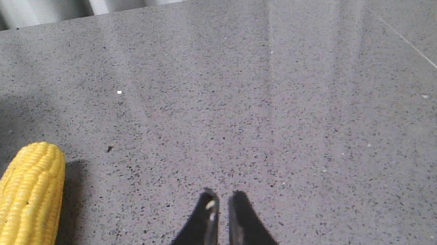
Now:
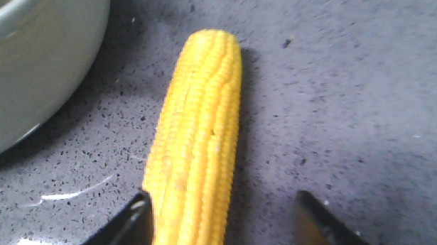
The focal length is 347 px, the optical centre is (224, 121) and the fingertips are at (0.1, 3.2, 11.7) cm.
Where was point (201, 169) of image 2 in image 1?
[14, 229]
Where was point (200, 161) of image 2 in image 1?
[12, 223]
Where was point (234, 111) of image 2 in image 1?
[51, 189]
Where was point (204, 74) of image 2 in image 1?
[23, 167]
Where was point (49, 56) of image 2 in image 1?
out of view
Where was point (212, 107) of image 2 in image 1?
[28, 186]
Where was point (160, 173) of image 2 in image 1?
out of view
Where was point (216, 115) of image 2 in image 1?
[32, 191]
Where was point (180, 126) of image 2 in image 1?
out of view
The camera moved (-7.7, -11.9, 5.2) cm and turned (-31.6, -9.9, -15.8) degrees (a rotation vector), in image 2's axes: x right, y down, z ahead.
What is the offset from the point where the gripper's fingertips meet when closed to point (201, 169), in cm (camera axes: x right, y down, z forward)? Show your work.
Same point in image 1: (14, 229)
Lens distortion: small
With the camera's turn undone = (14, 229) rotated by (31.6, 9.9, 15.8) degrees = (91, -17)
Shift in y = -17 - 169 = -186 px
Pixels from centre = -17 - 121 = -138 px
Depth = (focal length × move down - pixels from centre × move ahead) / shift = (347 × (-11.9) - (-138) × 5.2) / (-186) = (-4129.3 - (-717.6)) / (-186) = -3411.7 / (-186) = 18.3 cm
Right of the camera = (x - centre x) × depth / focal length = (201 - 224) × 18.3 / 347 = -1.2 cm
Down from the camera = (y - centre y) × depth / focal length = (169 - 121) × 18.3 / 347 = 2.5 cm
From the fingertips = (right, down, depth) - fingertips = (-1.2, 2.5, 18.3) - (0.1, 3.2, 11.7) = (-1.3, -0.7, 6.6) cm
Between the fingers? no
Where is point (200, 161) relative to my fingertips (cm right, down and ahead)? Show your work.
Same point in image 1: (12, 223)
Lens distortion: small
With the camera's turn undone = (12, 223) rotated by (31.6, 9.9, 15.8) degrees = (89, -23)
Shift in y = -23 - 161 = -184 px
Pixels from centre = -23 - 121 = -144 px
Depth = (focal length × move down - pixels from centre × move ahead) / shift = (347 × (-11.9) - (-144) × 5.2) / (-184) = (-4129.3 - (-748.8)) / (-184) = -3380.5 / (-184) = 18.4 cm
Right of the camera = (x - centre x) × depth / focal length = (200 - 224) × 18.4 / 347 = -1.3 cm
Down from the camera = (y - centre y) × depth / focal length = (161 - 121) × 18.4 / 347 = 2.1 cm
From the fingertips = (right, down, depth) - fingertips = (-1.3, 2.1, 18.4) - (0.1, 3.2, 11.7) = (-1.4, -1.1, 6.7) cm
Between the fingers? no
